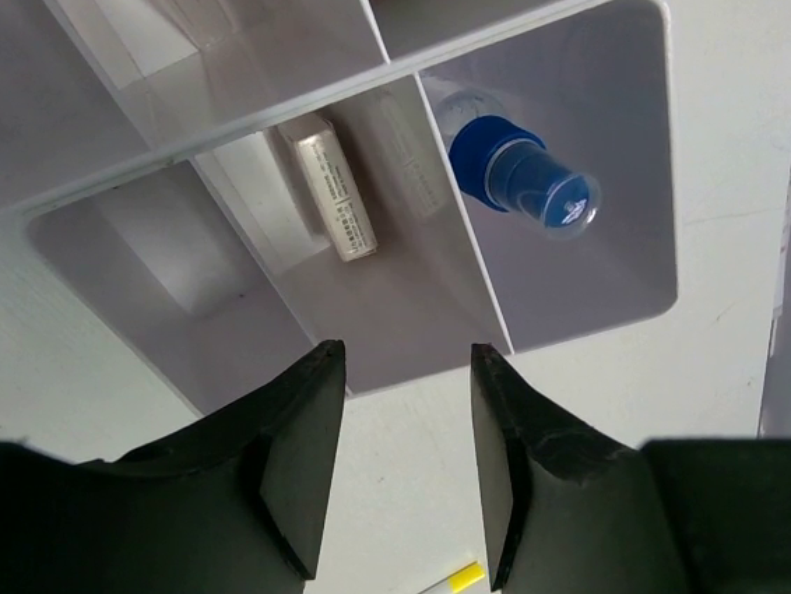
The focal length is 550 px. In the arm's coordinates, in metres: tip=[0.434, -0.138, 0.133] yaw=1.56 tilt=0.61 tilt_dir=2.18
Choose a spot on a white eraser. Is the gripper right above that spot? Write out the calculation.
White eraser: pixel (331, 210)
Spot straight below the gripper: (284, 212)
Gap right in the picture ≈ 0.011 m
Gap up in the picture ≈ 0.009 m
Picture right, in the arm's axes = (cos(yaw), sin(yaw)) = (cos(1.56), sin(1.56)) = (0.011, 1.000)
Picture up, in the arm's axes = (-sin(yaw), cos(yaw)) = (-1.000, 0.011)
Move = gap right · picture right + gap up · picture up = 0.011 · (0.011, 1.000) + 0.009 · (-1.000, 0.011) = (-0.009, 0.011) m
Goal = tip + move = (0.434, -0.138) + (-0.009, 0.011) = (0.425, -0.127) m
Distance to move = √((-0.009)² + 0.011²) = 0.014 m
Lined up (within 0.02 m)? 0.014 < 0.02, so yes
